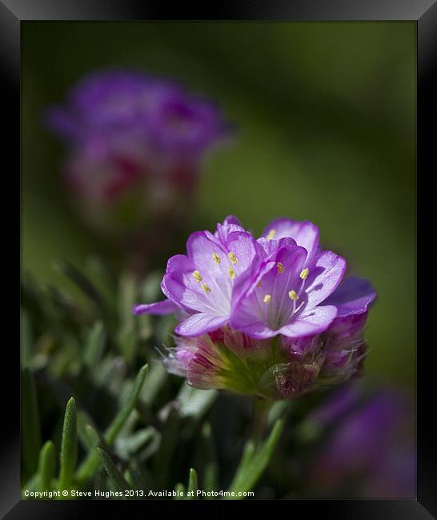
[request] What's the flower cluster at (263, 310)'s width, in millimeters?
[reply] My estimate is 19 mm.
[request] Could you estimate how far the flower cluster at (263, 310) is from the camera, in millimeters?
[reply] I'd estimate 91 mm.
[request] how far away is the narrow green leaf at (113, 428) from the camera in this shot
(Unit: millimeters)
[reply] Looks like 97 mm.
